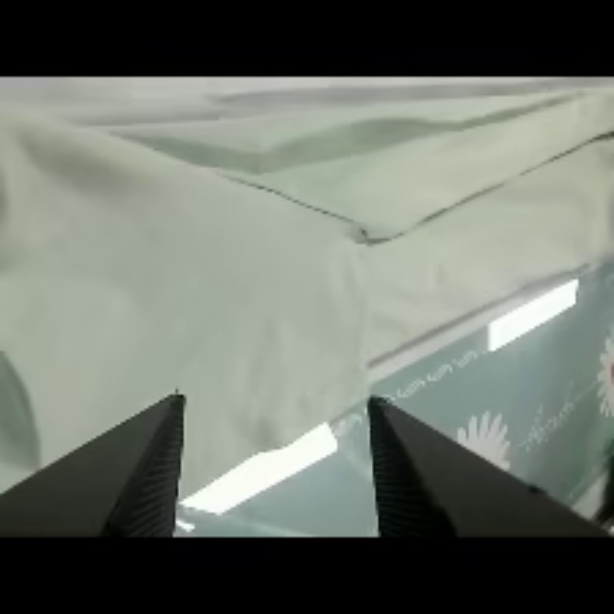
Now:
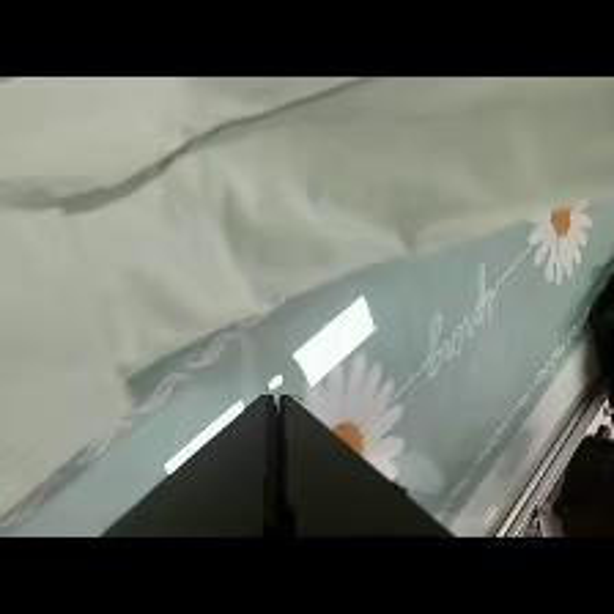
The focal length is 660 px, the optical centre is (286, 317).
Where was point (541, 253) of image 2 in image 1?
[602, 389]
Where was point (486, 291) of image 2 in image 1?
[568, 403]
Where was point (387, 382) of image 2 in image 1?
[505, 443]
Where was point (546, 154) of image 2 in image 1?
out of view
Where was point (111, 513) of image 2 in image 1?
[365, 460]
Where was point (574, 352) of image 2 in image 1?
[602, 474]
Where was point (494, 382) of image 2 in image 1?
[557, 475]
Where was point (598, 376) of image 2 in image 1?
[613, 504]
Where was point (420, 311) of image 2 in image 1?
[533, 399]
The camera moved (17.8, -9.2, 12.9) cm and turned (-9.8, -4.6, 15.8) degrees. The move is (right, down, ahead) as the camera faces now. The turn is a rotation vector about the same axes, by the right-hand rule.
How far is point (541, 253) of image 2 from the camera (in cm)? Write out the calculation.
In image 1: (602, 389)
Lens distortion: small
Corrected for the turn = (602, 389) rotated by (9.8, 4.6, -15.8) degrees = (664, 177)
Shift in x = 664 − 541 = 123 px
Pixels from centre = 664 − 286 = 378 px
Depth = (focal length × move right − pixels from centre × move ahead) / shift = (660 × 17.8 − 378 × 12.9) / 123 = (11748 − 4876.2) / 123 = 6871.8 / 123 = 55.9 cm
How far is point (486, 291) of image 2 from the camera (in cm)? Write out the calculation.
In image 1: (568, 403)
Lens distortion: small
Corrected for the turn = (568, 403) rotated by (9.8, 4.6, -15.8) degrees = (631, 201)
Shift in x = 631 − 486 = 145 px
Pixels from centre = 631 − 286 = 345 px
Depth = (focal length × move right − pixels from centre × move ahead) / shift = (660 × 17.8 − 345 × 12.9) / 145 = (11748 − 4450.5) / 145 = 7297.5 / 145 = 50.3 cm
